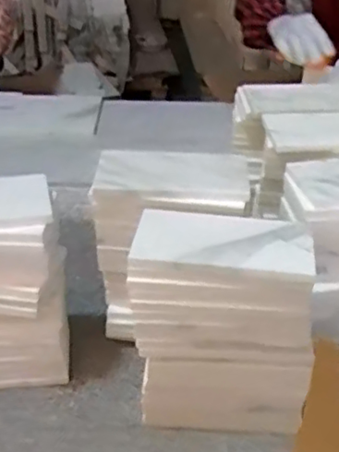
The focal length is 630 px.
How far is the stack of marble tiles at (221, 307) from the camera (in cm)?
57.6
